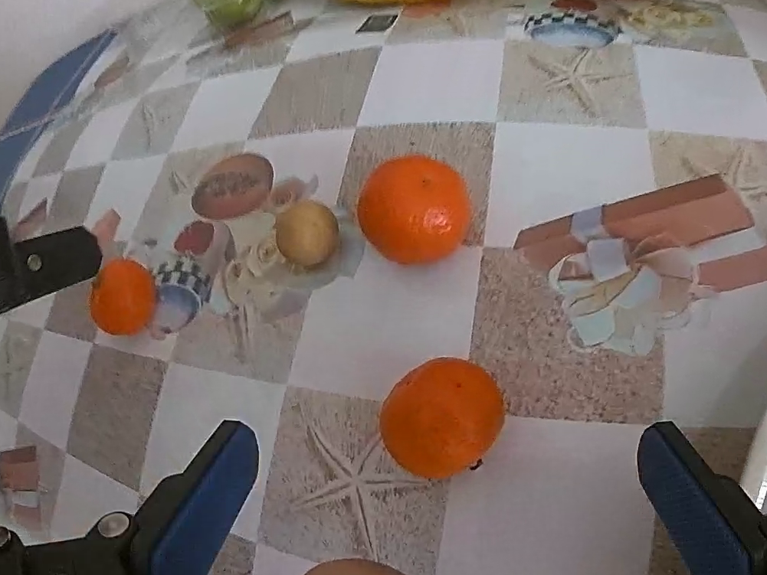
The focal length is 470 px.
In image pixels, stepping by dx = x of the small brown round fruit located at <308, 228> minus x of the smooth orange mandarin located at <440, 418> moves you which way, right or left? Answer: left
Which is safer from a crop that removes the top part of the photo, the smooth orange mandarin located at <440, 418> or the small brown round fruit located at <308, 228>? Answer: the smooth orange mandarin
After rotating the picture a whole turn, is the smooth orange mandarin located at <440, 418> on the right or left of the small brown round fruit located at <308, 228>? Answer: right
